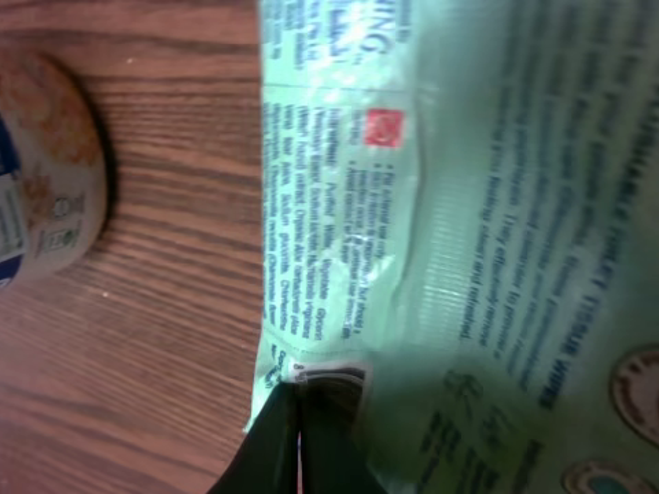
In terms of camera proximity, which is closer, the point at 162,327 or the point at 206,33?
the point at 206,33

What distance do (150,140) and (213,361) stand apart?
6.2 centimetres

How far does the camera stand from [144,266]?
0.126 meters

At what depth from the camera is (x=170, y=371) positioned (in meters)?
0.133

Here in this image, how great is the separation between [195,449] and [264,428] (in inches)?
3.21

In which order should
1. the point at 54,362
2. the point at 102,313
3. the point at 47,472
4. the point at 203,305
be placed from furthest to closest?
the point at 47,472 → the point at 54,362 → the point at 102,313 → the point at 203,305

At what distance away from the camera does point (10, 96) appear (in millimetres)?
96

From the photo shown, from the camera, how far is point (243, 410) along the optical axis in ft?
0.406

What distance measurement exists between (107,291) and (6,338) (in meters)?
0.076

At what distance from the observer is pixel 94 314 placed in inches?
5.62

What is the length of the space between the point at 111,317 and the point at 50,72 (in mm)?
74

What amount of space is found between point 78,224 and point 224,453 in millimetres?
79

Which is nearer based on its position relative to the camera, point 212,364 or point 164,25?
point 164,25

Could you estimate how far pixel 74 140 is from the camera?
10.8cm

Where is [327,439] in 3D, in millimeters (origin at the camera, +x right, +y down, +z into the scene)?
(0, 29, 68)

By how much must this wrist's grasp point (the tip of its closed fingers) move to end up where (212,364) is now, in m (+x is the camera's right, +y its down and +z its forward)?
(-0.028, -0.001, 0.030)

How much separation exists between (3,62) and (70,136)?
22 mm

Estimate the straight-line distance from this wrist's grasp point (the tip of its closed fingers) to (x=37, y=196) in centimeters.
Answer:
7.8

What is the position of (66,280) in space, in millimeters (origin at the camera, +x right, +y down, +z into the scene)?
(-89, 11, 144)

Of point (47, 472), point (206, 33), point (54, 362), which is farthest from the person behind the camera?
point (47, 472)

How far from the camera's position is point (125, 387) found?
0.478ft

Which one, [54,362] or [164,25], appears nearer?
[164,25]

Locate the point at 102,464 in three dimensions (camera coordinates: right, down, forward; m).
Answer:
(-0.088, 0.084, 0.166)

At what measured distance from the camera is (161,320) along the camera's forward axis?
12.9cm

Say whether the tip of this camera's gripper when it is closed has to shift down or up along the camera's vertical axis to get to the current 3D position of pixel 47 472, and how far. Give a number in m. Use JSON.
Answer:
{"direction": "down", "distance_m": 0.066}

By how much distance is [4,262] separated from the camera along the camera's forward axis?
0.325ft
